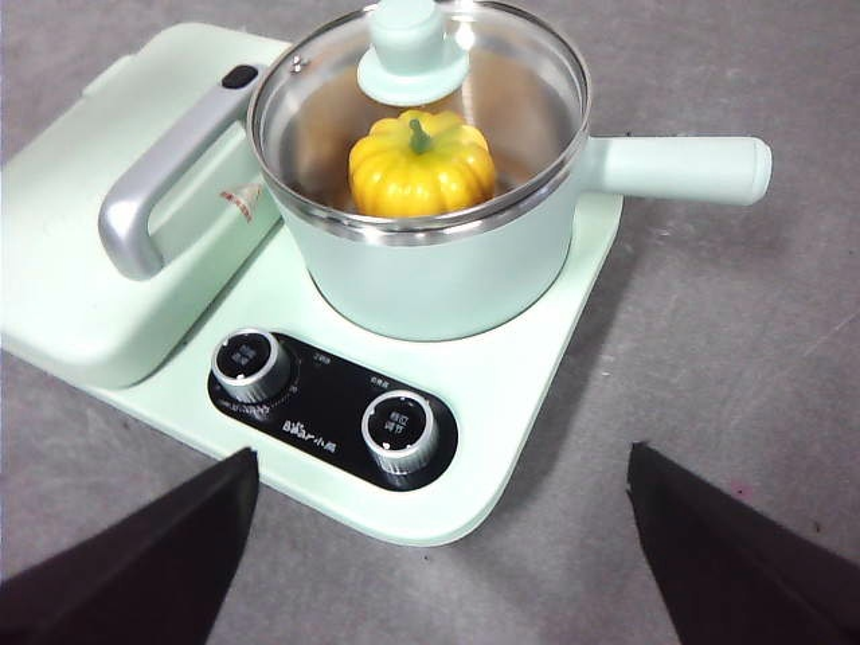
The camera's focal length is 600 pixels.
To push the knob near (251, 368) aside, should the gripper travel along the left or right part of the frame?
left

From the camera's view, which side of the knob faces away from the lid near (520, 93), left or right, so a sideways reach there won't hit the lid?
left

